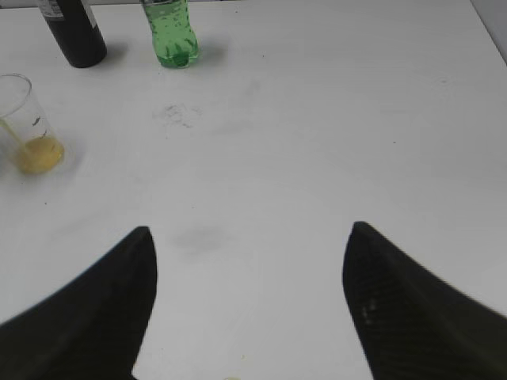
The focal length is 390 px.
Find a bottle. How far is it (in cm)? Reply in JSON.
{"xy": [71, 21], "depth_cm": 50.8}
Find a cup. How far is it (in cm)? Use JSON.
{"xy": [30, 146], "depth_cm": 41.7}
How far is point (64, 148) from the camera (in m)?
0.464
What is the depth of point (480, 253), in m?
0.348
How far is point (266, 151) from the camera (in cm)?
43.8
